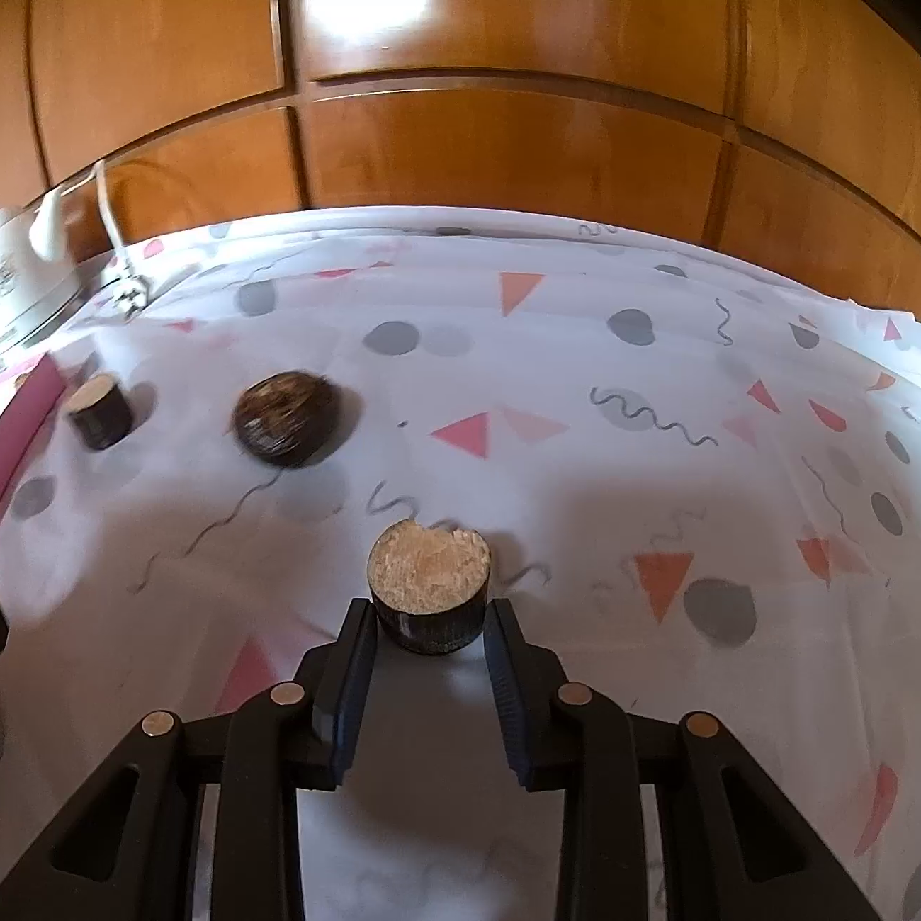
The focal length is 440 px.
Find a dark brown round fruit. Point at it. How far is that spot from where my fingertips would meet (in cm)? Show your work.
Where the fingertips would meet: at (433, 614), depth ≈ 12.9 cm
Dark brown round fruit: at (287, 417), depth ≈ 15.9 cm
Ahead = object depth − fingertip depth = 15.9 − 12.9 = 3.0 cm
Right of the fingertips ≈ -5.5 cm
Down from the fingertips ≈ -6.6 cm
Straight-line distance = √(ahead² + right² + down²) = √(3.0² + (-5.5)² + (-6.6)²) = 9.1 cm
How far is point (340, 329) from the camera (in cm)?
23.3
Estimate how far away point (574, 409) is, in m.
0.190
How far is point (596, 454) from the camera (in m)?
0.171
